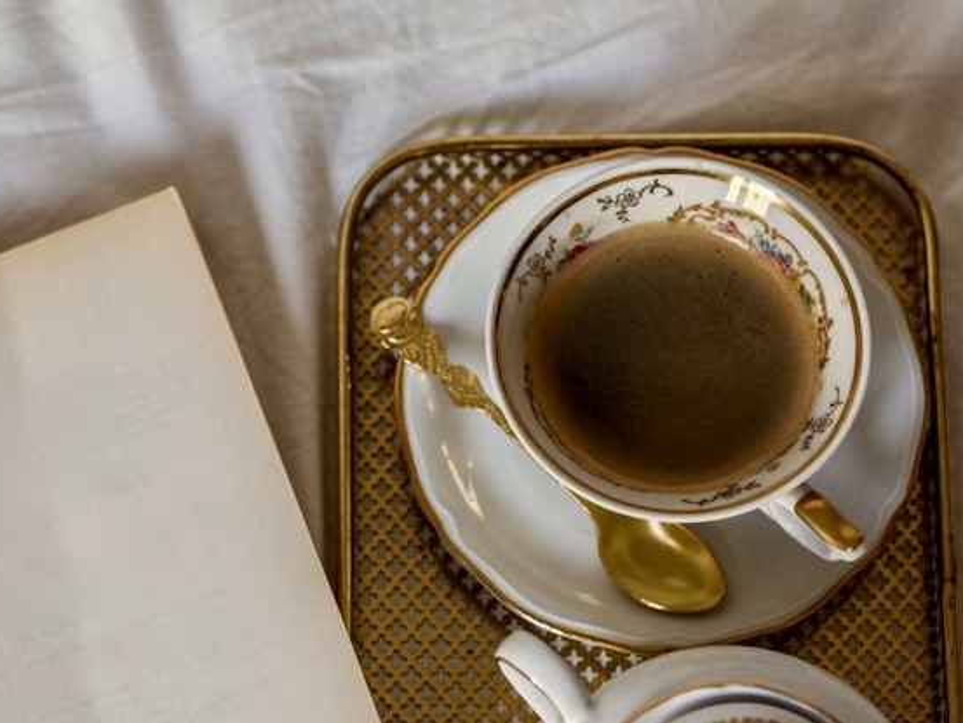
Q1. From the camera, how far is the gold teaspoon? Reply in plain English.
A1. It's 56.5 cm away.

Q2. Find the depth of the open book. Reply in plain English.
A2. That's 57.8 cm.

Q3. What is the distance between the camera and the gold serving tray? Reply in plain English.
A3. The gold serving tray sits about 58.4 cm away.

Q4. Camera-to-teacup range? Reply in plain English.
A4. The teacup sits about 57.2 cm away.

Q5. What's the distance to the saucer from the camera position? Reply in plain English.
A5. The depth is 57.4 cm.

Q6. What's the depth to pixel [140, 403]? Reply in plain English.
A6. Pixel [140, 403] sits about 58.5 cm away.

Q7. How far back from the lens is pixel [263, 352]? Reply in plain English.
A7. That's 61.1 cm.

